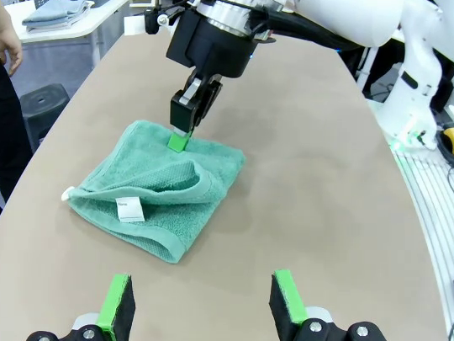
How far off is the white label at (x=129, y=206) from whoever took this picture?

around 34.1 cm

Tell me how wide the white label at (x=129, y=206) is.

around 2.9 cm

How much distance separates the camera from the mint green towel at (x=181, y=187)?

around 36.4 cm

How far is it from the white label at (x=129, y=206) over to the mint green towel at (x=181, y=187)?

around 6.6 cm

